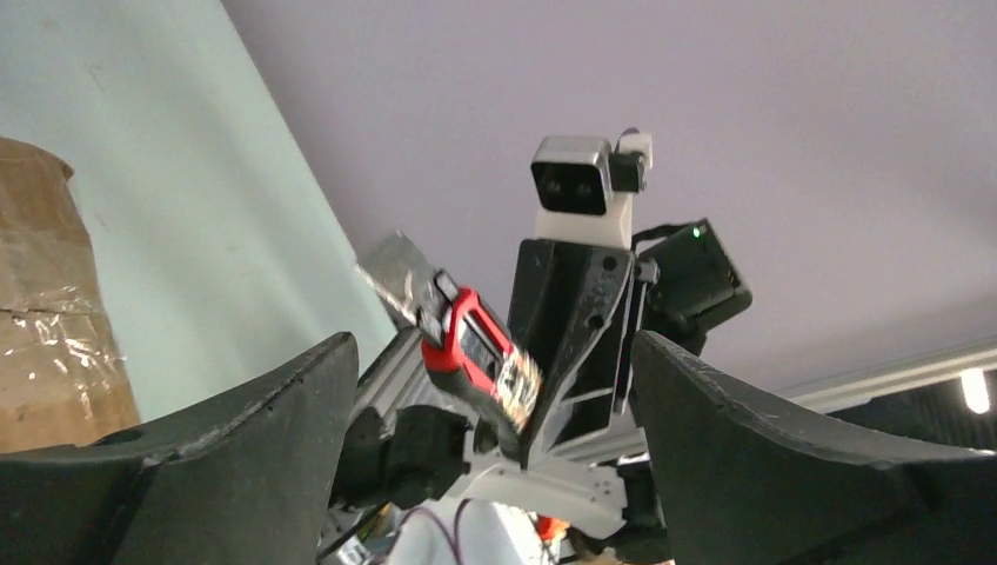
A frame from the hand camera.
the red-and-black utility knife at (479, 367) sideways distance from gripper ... 6 millimetres to the left.
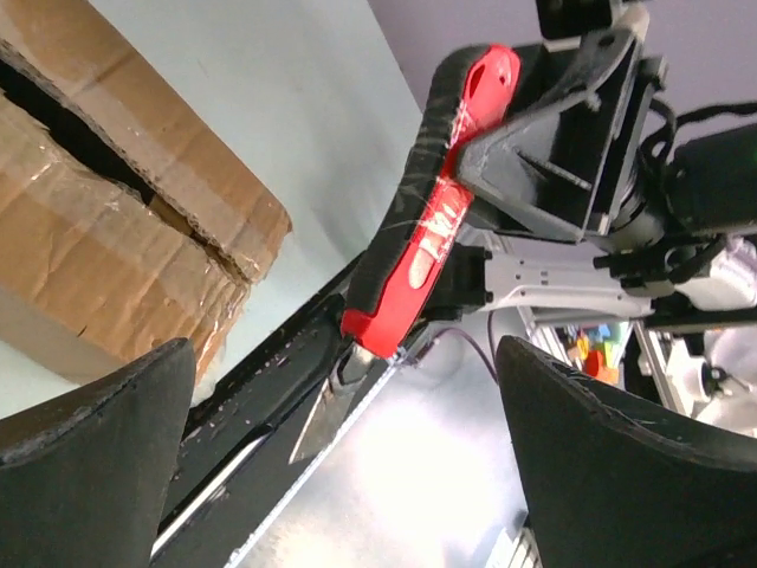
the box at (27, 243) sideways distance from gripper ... 138 millimetres to the left.
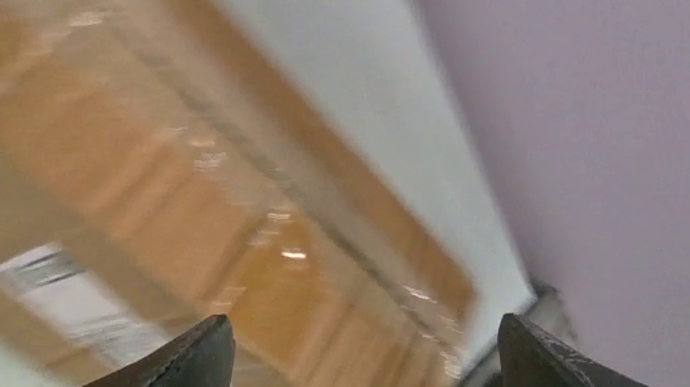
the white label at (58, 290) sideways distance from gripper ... 147 millimetres to the left.
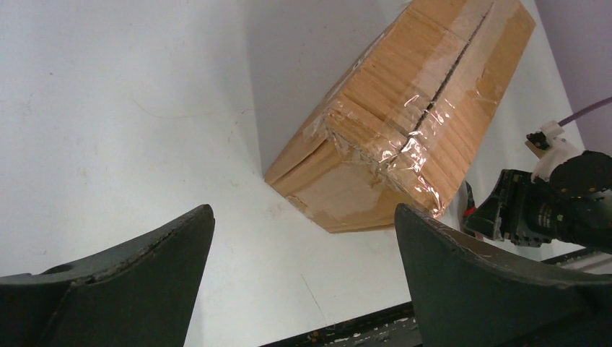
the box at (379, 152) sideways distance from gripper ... 60 millimetres to the right.
